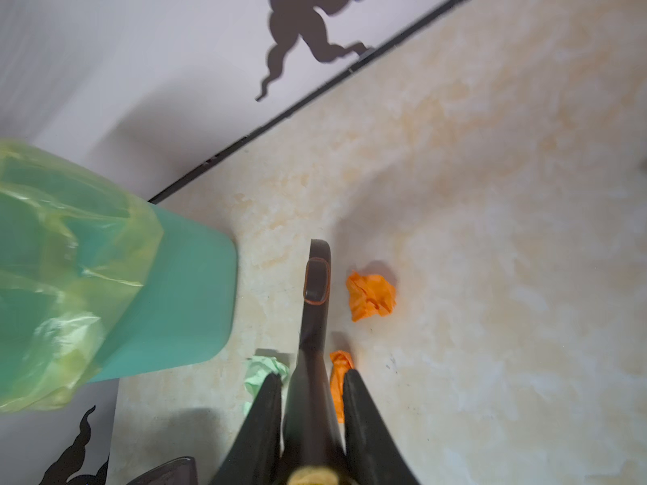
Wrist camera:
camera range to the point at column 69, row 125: 44 centimetres
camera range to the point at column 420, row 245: 28 centimetres
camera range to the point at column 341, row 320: 31 centimetres
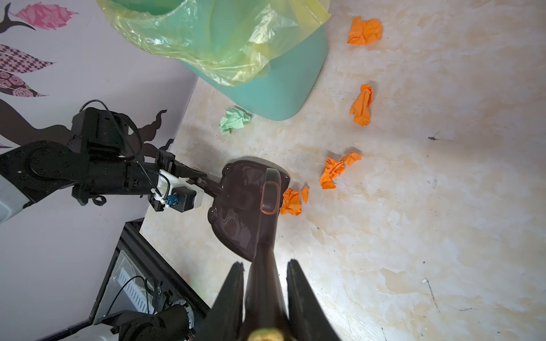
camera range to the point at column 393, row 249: 27 centimetres
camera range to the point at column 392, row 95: 31 centimetres
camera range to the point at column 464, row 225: 24 centimetres
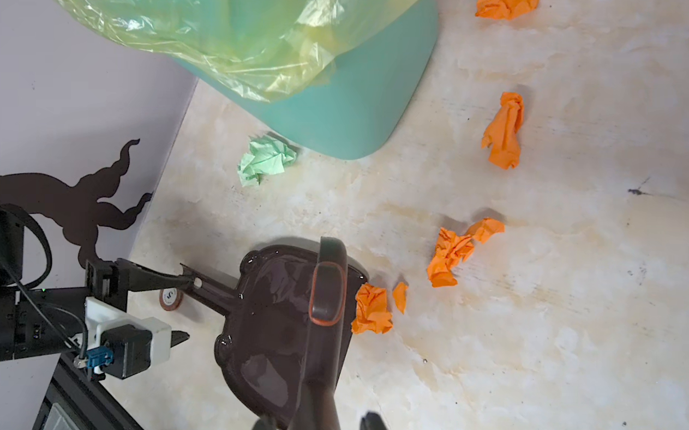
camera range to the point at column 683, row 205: 29 centimetres
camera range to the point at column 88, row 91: 48 centimetres
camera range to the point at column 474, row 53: 38 centimetres
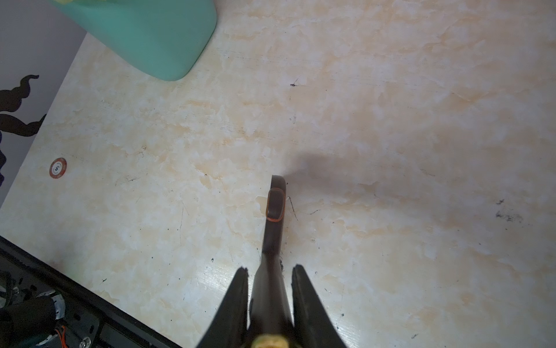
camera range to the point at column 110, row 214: 35 centimetres
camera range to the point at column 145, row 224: 33 centimetres
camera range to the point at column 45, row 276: 35 centimetres
